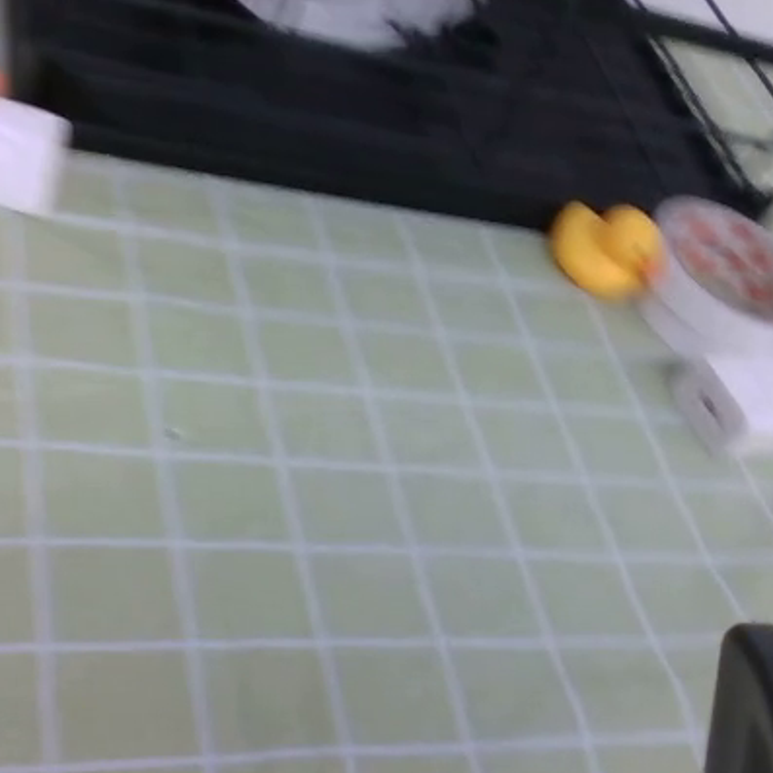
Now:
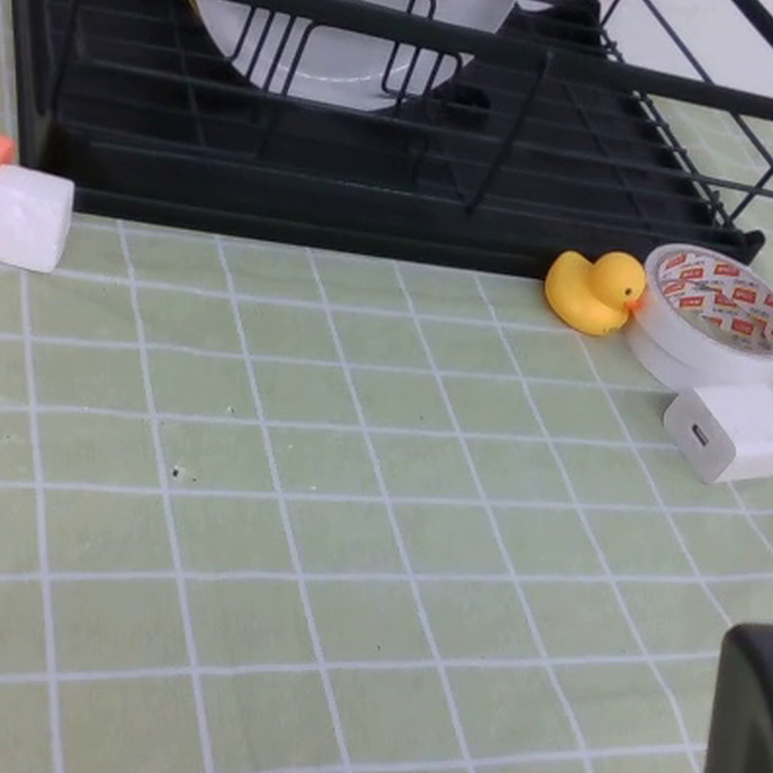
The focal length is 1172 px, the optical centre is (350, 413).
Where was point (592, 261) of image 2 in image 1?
[602, 217]
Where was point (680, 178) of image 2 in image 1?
[695, 131]
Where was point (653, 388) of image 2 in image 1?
[663, 354]
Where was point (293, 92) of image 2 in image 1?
[293, 23]
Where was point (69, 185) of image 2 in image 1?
[56, 121]
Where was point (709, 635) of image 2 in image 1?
[716, 617]
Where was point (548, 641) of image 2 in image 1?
[552, 619]
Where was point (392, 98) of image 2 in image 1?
[396, 31]
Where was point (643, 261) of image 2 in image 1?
[655, 219]
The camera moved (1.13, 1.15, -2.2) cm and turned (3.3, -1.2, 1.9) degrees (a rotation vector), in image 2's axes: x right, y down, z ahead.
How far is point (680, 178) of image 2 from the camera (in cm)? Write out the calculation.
Same point in image 1: (695, 131)
Lens distortion: small
Without the rotation = (695, 131) rotated by (-3.3, 1.2, -1.9) degrees = (709, 188)
Shift in x = 709 - 680 = 29 px
Pixels from centre = 709 - 350 = 359 px
Depth = (focal length × move right - pixels from centre × move ahead) / shift = (1172 × 1.13 - 359 × (-2.2)) / 29 = (1324.36 - (-789.8)) / 29 = 2114.16 / 29 = 72.9 cm
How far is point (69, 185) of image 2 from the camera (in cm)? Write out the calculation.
Same point in image 1: (56, 121)
Lens distortion: small
Without the rotation = (56, 121) rotated by (-3.3, 1.2, -1.9) degrees = (77, 202)
Shift in y = 202 - 185 = 17 px
Pixels from centre = 202 - 413 = -211 px
Depth = (focal length × move down - pixels from centre × move ahead) / shift = (1172 × 1.15 - (-211) × (-2.2)) / 17 = (1347.8 - 464.2) / 17 = 883.6 / 17 = 52.0 cm
